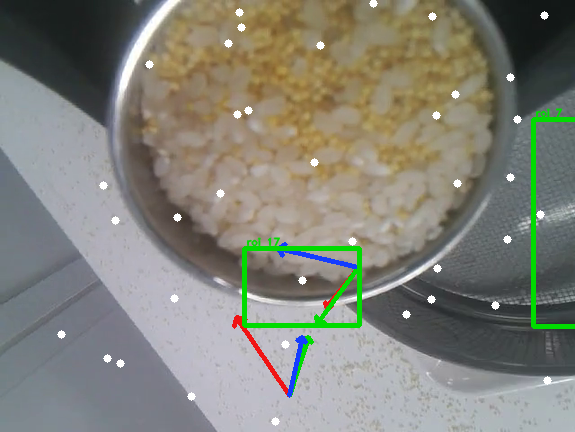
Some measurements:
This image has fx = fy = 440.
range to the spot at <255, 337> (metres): 0.39
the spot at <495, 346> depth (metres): 0.24
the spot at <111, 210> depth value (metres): 0.38
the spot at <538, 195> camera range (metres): 0.22
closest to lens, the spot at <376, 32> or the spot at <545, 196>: spot at <376, 32>
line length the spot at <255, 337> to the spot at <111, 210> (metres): 0.16
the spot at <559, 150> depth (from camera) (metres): 0.21
